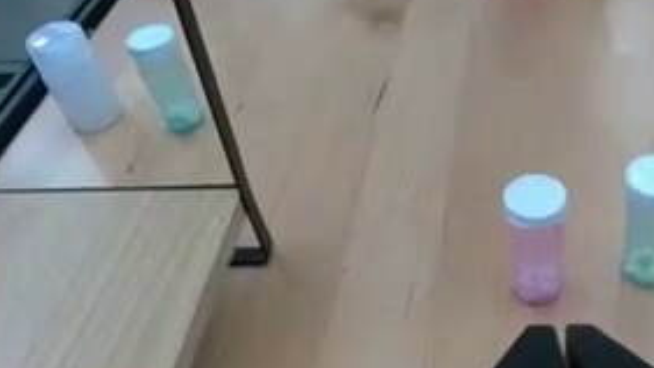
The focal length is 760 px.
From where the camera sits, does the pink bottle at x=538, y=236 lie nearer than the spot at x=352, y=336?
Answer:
Yes
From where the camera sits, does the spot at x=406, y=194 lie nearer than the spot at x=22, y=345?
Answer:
No
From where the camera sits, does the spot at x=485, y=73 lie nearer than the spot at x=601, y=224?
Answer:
No
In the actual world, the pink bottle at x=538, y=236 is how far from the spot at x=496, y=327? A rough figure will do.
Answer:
5cm
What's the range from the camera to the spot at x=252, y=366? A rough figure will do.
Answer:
35cm
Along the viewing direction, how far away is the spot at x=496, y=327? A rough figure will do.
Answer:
34cm
